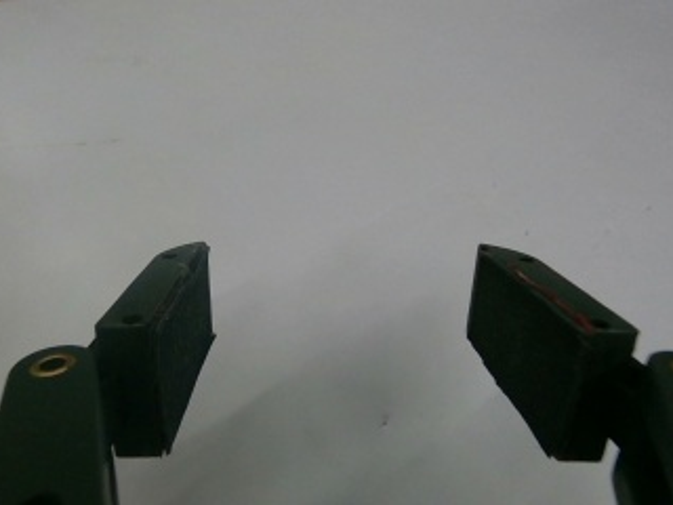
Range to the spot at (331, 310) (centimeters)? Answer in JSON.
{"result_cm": 14}
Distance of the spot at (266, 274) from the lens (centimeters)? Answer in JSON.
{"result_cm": 15}
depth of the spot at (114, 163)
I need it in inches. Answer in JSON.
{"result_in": 7}
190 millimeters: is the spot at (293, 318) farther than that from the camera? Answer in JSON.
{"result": false}
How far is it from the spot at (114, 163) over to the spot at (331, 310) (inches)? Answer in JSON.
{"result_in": 4}
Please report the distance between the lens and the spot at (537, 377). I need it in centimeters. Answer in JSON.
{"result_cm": 8}
